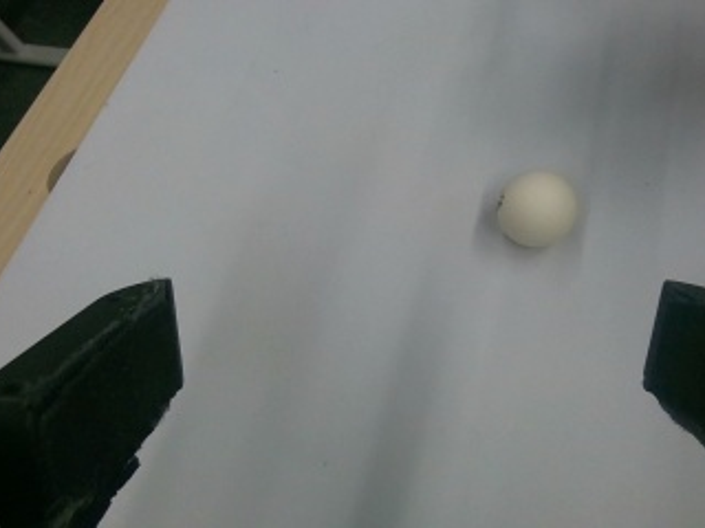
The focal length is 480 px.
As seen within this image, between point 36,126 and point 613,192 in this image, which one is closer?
point 613,192

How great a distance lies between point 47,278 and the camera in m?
0.313

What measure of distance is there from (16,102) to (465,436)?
5.799ft

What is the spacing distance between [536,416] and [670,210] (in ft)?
0.453

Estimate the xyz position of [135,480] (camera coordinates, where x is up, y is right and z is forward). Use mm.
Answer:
(-112, -112, 249)

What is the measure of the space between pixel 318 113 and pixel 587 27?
0.629 ft

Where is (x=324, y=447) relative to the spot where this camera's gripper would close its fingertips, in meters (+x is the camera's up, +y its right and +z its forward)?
(-0.084, -0.027, 0.126)

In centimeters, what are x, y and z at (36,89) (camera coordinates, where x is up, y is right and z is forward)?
(54.1, -97.5, 150.4)

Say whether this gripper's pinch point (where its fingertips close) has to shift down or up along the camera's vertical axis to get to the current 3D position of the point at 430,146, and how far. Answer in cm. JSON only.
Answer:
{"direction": "up", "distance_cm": 8.2}

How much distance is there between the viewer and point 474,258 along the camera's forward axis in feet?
0.870

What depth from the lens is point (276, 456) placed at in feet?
0.792

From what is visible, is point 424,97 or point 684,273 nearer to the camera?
point 684,273

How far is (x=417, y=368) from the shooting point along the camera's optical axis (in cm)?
24.6

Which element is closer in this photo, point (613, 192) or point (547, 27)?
point (613, 192)

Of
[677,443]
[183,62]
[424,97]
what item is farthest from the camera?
[183,62]

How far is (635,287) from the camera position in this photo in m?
0.242

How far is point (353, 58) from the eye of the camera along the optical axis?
344 mm

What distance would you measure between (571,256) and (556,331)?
4.4cm

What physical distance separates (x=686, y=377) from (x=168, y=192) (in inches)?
12.42

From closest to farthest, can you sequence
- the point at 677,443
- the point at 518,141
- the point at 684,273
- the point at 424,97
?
the point at 677,443 < the point at 684,273 < the point at 518,141 < the point at 424,97

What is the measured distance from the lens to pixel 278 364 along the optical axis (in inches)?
10.28

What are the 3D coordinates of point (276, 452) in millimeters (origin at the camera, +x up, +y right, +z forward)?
(-95, -38, 242)

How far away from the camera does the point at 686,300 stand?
0.071 metres

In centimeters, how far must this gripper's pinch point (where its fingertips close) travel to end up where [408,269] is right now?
15.8

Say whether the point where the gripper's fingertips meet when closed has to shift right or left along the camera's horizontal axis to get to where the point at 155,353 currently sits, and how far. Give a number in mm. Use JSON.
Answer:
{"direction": "left", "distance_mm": 46}

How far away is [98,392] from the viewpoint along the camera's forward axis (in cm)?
6.5

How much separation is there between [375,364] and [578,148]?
17.6 centimetres
